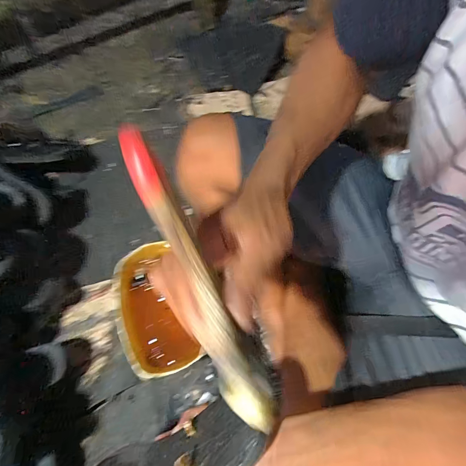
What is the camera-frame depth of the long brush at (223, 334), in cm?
16.5
